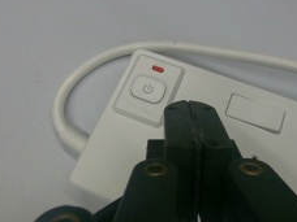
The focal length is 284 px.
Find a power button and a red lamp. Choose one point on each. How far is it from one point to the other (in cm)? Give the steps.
Power button: at (146, 90), depth ≈ 15.7 cm
Red lamp: at (158, 69), depth ≈ 16.2 cm
Gap in the image plane ≈ 1.4 cm
Depth gap = 16.2 - 15.7 = 0.5 cm
Distance = √(gap in the image plane² + depth gap²) = √(1.4² + 0.5²) = 1.5 cm
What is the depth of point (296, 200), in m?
0.060
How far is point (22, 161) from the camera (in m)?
0.171
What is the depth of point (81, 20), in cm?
21.1
